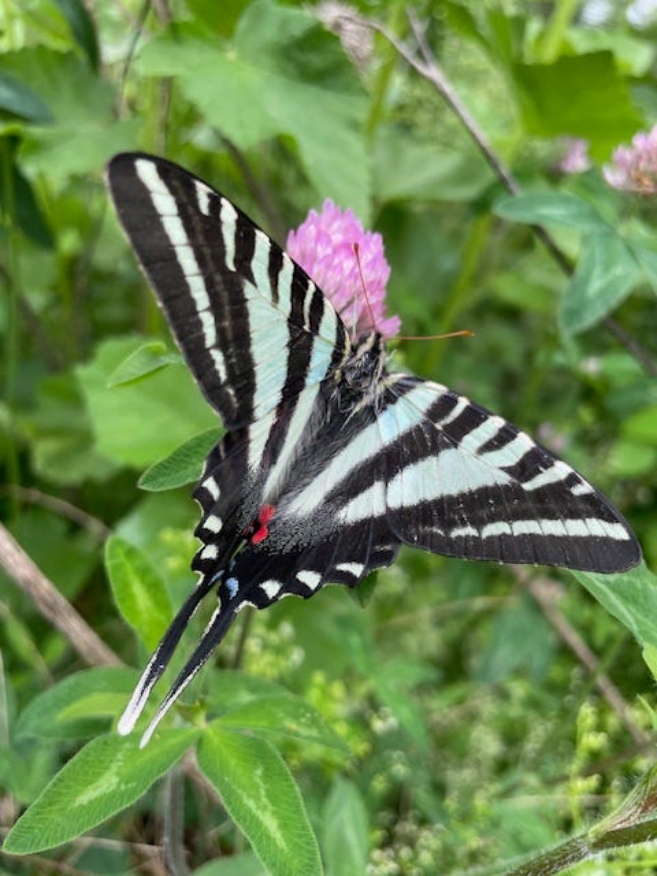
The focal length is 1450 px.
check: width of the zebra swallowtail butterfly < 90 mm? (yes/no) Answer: Yes.
